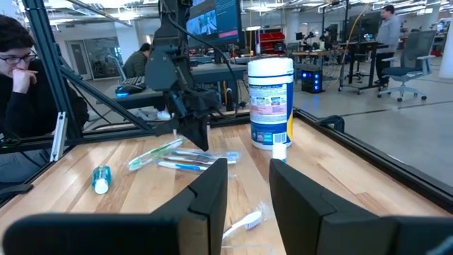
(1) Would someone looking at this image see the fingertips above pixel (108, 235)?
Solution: Yes.
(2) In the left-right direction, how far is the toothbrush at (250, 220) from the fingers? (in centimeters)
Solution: Right 2.4 cm.
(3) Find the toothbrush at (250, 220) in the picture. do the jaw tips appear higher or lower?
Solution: Higher.
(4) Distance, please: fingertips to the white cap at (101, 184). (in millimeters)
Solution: 435 mm.
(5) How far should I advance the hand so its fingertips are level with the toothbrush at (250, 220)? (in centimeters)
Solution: 16.8 cm.
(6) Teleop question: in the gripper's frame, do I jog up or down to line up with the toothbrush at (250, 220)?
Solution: Down.
